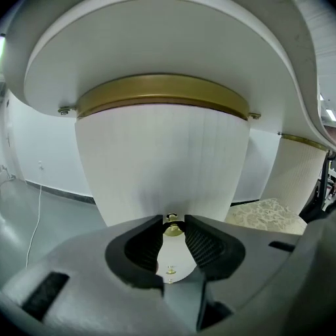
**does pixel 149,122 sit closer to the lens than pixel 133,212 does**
Yes.

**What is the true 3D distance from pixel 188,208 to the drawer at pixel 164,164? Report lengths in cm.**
~5.7 cm.

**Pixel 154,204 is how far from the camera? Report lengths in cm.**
~9.8 cm.

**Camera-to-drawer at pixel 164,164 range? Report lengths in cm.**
~8.4 cm.

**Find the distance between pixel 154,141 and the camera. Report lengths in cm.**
~7.7 cm.

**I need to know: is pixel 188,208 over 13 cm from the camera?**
No.

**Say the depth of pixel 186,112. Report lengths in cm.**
~7.0 cm.

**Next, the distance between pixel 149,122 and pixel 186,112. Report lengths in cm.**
~2.9 cm.

